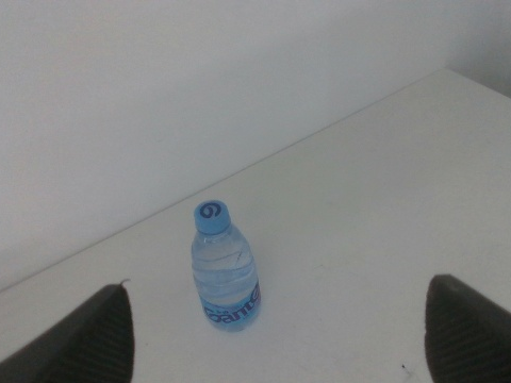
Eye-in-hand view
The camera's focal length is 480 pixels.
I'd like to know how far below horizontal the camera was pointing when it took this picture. 43°
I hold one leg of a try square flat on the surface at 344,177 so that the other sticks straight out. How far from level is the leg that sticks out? 90°
